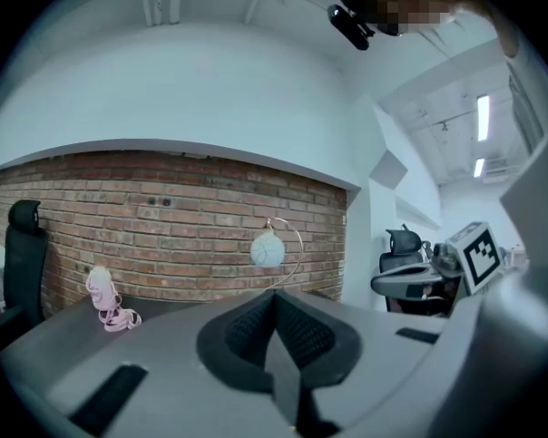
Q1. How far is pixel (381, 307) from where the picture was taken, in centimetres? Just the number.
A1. 69.9

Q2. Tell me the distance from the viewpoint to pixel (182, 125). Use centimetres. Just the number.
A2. 43.2

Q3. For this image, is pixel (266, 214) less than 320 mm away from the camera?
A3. no

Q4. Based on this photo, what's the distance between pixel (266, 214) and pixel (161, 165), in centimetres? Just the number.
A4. 56.1

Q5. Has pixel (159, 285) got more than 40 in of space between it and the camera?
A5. no

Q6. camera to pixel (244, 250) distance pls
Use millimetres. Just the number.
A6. 634

